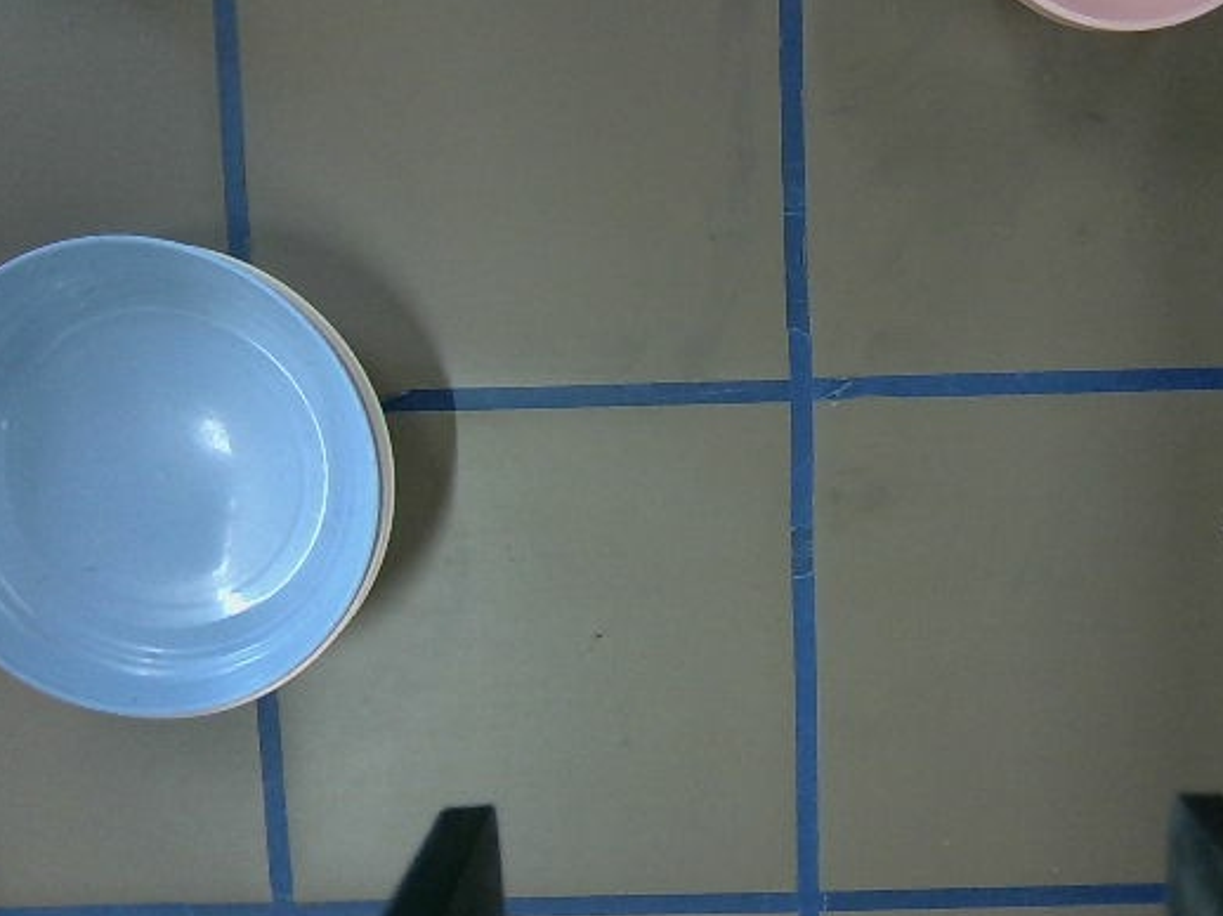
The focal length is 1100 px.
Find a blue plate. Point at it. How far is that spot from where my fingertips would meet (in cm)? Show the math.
Where the fingertips would meet: pixel (826, 825), depth ≈ 16.0 cm
Blue plate: pixel (161, 470), depth ≈ 48.9 cm
Forward = object depth − fingertip depth = 48.9 − 16.0 = 32.9 cm
Right of the fingertips ≈ -27.2 cm
Down from the fingertips ≈ -3.9 cm
Distance = √(forward² + right² + down²) = √(32.9² + (-27.2)² + (-3.9)²) = 42.9 cm
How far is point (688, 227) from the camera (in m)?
0.482
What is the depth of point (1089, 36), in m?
0.471
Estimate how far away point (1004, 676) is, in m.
0.501
